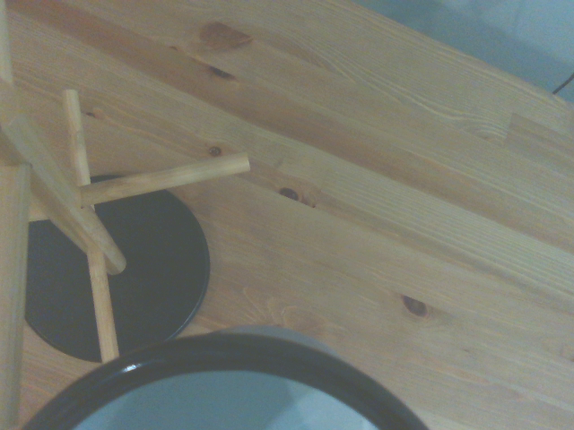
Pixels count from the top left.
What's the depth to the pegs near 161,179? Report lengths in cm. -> 25.6cm.
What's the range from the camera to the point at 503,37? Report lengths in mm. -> 925mm.
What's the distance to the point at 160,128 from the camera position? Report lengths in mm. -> 504mm.
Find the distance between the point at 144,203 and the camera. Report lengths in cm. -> 47.3cm.
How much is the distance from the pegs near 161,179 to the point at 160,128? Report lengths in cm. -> 26.3cm.
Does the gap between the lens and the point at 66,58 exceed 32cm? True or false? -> True.
